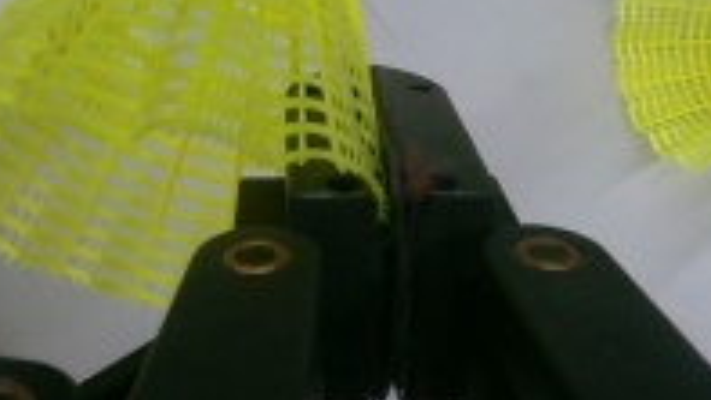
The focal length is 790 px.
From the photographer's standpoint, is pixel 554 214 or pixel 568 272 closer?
pixel 568 272

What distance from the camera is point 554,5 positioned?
22.8 cm

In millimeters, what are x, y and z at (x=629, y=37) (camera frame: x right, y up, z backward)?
(77, 46, -223)

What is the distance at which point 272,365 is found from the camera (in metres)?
0.061

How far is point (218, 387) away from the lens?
0.059 meters

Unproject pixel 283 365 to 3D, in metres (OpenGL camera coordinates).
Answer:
(-0.006, -0.013, -0.061)

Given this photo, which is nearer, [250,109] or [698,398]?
[698,398]

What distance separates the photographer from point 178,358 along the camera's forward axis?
61 mm

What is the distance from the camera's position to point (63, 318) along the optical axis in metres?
0.206

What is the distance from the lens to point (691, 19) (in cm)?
21.8

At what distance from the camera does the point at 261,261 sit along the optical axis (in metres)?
0.073

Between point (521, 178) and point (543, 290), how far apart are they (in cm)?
15.0

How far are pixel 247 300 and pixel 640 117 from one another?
0.587 feet

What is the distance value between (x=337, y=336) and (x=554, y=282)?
0.023 m

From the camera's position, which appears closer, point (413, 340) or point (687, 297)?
point (413, 340)

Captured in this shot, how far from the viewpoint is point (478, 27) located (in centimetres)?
22.6
